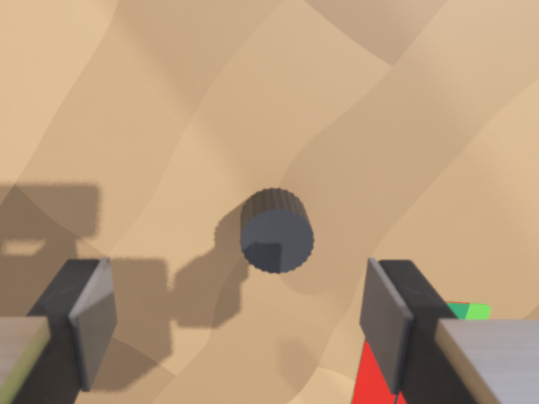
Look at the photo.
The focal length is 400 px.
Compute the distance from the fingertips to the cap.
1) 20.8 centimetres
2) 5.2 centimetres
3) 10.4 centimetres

2

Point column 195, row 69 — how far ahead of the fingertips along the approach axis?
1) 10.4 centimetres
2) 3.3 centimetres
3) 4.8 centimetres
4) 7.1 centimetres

4

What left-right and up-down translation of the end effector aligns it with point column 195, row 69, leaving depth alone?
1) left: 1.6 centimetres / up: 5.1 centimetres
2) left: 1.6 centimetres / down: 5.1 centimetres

1

